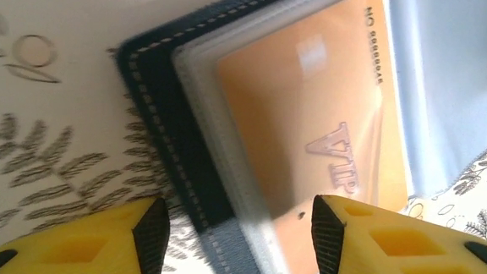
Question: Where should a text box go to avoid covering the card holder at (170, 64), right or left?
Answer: right

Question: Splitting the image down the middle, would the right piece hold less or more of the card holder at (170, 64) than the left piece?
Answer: less

